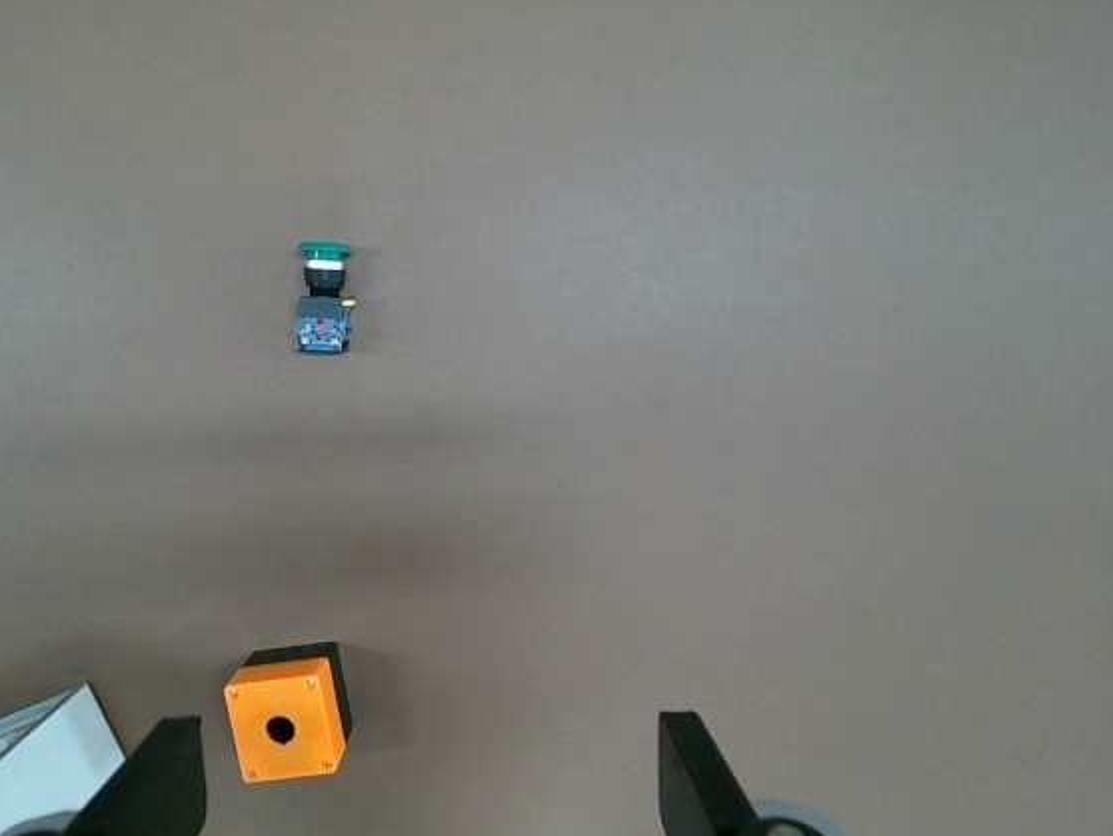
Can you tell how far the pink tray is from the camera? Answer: I can't see the pink tray here.
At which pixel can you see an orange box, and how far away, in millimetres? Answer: x=288, y=715, 564 mm
